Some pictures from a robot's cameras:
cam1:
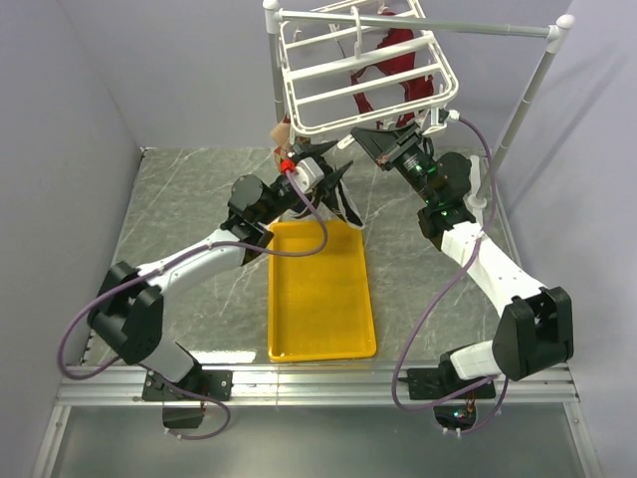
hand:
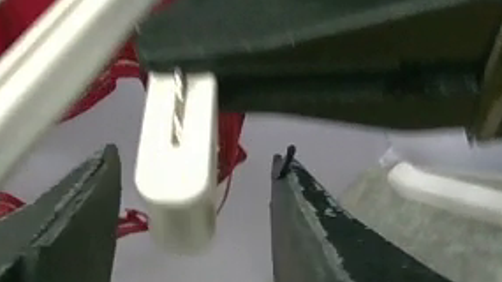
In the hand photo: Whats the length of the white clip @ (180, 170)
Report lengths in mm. 39 mm.
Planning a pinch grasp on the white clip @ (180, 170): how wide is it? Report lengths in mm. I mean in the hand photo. 17 mm.
